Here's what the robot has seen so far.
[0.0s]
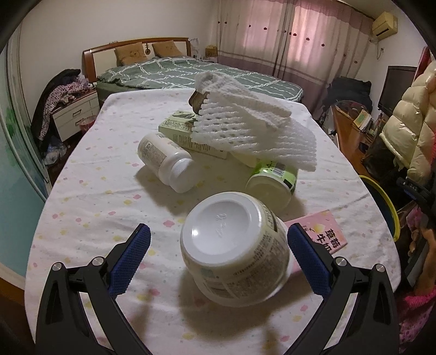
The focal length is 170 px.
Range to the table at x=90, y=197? 17.5 cm
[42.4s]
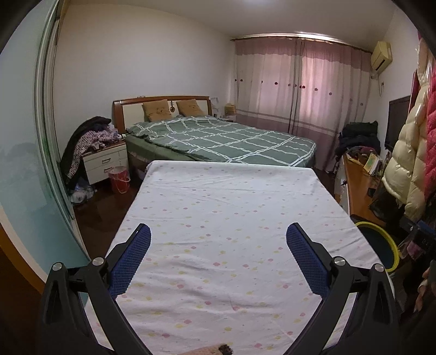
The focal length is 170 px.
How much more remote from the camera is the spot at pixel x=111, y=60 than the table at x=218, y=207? 109.5 cm
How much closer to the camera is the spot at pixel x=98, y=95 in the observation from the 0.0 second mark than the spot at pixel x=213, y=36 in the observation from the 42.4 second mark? 116.5 cm
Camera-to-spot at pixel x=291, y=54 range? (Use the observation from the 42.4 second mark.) 229.9 cm
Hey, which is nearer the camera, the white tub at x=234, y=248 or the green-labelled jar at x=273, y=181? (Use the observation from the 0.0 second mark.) the white tub
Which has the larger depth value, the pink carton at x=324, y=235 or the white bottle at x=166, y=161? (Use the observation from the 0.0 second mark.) the white bottle
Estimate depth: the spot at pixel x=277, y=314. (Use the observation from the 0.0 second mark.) 11.2 cm
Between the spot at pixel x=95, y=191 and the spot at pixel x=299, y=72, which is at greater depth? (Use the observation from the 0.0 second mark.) the spot at pixel x=299, y=72
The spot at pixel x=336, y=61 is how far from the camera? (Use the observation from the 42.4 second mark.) 181.8 cm
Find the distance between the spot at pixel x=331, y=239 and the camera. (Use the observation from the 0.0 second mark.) 13.2 cm
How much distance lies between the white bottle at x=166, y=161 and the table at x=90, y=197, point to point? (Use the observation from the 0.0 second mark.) 12.0 cm
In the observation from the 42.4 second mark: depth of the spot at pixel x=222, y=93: 336.9 cm
